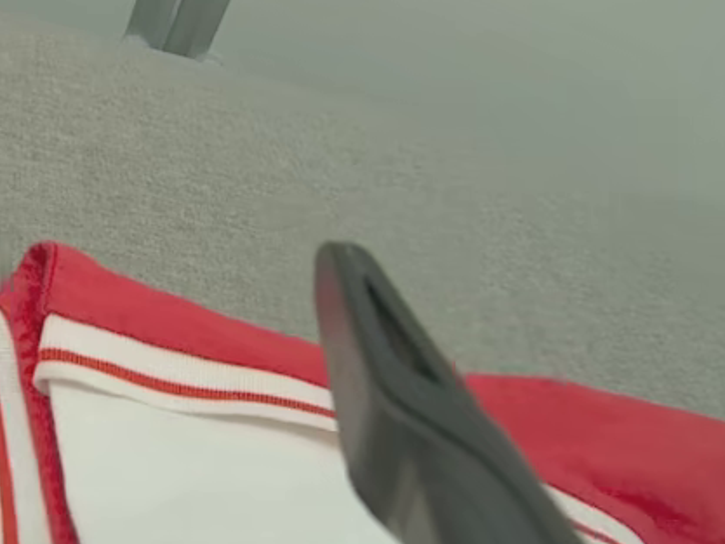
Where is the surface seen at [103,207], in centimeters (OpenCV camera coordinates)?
(-8.3, -2.1, 26.6)

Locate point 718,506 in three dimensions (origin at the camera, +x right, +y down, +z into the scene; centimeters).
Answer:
(9.4, 6.4, 26.7)

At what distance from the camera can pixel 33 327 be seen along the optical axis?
19.8cm

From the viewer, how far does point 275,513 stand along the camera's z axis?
0.20 meters

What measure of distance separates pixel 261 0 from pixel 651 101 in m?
0.41

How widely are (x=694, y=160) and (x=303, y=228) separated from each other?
76.6cm

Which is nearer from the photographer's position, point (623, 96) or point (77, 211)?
point (77, 211)

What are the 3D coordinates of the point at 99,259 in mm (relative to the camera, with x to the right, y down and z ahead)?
(-77, -3, 245)

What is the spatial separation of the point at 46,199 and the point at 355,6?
1.766ft

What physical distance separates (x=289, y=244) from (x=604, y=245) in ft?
0.59

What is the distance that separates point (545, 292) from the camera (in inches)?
14.16

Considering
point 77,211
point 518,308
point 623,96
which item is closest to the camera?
point 77,211

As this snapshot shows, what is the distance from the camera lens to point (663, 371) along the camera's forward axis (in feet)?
1.16

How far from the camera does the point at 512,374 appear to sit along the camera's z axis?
0.992ft

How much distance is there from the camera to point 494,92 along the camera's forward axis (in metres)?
0.85

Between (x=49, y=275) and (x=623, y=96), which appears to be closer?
(x=49, y=275)

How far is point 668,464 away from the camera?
267 mm

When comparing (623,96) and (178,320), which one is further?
(623,96)

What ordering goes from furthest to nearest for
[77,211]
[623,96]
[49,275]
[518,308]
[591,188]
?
1. [623,96]
2. [591,188]
3. [518,308]
4. [77,211]
5. [49,275]

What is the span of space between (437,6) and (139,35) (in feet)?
0.85

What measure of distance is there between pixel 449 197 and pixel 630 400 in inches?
5.29

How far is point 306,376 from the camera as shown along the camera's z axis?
0.764 ft

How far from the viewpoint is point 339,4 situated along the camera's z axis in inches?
29.07
